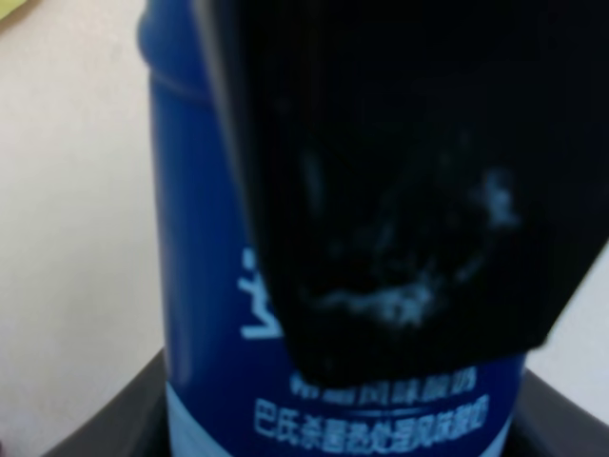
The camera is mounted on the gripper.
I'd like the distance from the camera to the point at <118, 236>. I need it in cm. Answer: 37.5 cm
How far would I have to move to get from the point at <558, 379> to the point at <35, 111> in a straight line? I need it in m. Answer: 0.368 m
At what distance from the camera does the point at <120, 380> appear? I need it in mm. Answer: 360 mm
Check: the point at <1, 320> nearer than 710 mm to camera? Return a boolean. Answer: true
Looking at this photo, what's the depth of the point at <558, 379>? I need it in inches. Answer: 12.7 in
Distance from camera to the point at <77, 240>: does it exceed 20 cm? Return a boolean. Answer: true
